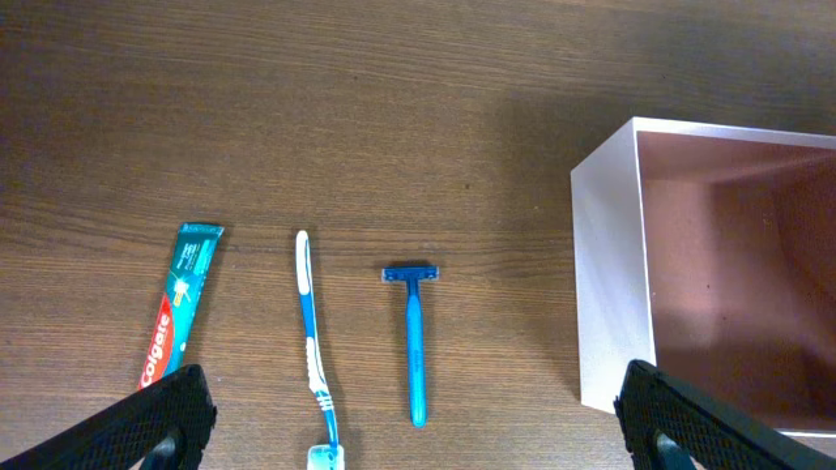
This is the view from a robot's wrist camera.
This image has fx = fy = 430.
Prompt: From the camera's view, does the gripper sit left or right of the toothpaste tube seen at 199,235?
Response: right

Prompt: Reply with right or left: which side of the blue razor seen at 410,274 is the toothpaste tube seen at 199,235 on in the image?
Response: left

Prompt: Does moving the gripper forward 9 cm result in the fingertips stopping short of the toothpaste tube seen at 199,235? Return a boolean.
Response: true

